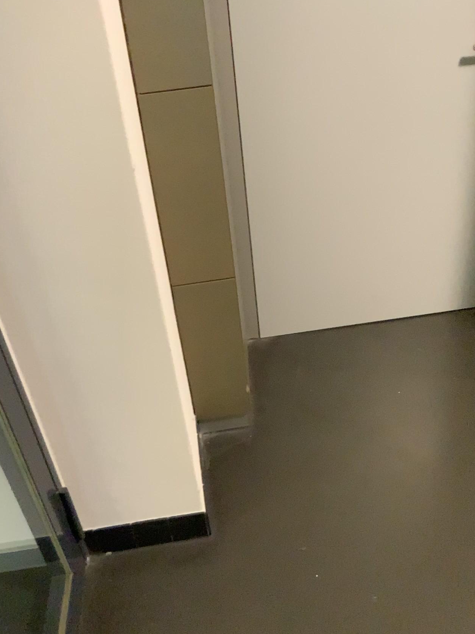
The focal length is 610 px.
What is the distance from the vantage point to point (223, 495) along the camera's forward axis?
1.78 m

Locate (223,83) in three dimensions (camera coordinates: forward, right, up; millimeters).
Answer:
(1874, -44, 719)

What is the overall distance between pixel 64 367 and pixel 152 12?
2.57 feet

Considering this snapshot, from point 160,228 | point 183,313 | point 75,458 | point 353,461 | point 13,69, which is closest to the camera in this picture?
point 13,69

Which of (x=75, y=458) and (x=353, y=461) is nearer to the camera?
(x=75, y=458)

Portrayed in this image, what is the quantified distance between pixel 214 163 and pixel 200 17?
12.8 inches

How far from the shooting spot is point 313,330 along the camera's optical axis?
2.41 meters

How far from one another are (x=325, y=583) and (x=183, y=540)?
1.31 ft

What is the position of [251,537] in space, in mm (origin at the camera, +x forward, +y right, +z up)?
(1650, 38, -602)

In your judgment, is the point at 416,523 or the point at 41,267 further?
the point at 416,523

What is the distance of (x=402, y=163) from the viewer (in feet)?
6.80

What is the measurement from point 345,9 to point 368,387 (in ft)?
3.97

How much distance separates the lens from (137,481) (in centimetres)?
155

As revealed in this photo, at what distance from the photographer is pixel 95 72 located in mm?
1013

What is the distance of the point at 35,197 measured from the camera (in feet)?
3.67

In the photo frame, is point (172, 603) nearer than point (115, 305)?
No

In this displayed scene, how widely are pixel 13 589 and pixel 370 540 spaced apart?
3.17 ft

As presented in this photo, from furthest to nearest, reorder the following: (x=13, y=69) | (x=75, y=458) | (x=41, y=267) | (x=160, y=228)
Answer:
(x=160, y=228)
(x=75, y=458)
(x=41, y=267)
(x=13, y=69)

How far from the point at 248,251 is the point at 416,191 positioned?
0.63 m

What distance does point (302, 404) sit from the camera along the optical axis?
208 cm

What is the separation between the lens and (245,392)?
200cm

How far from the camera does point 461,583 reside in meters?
1.47

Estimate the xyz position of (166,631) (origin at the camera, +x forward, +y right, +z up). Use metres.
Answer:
(1.45, -0.17, -0.75)
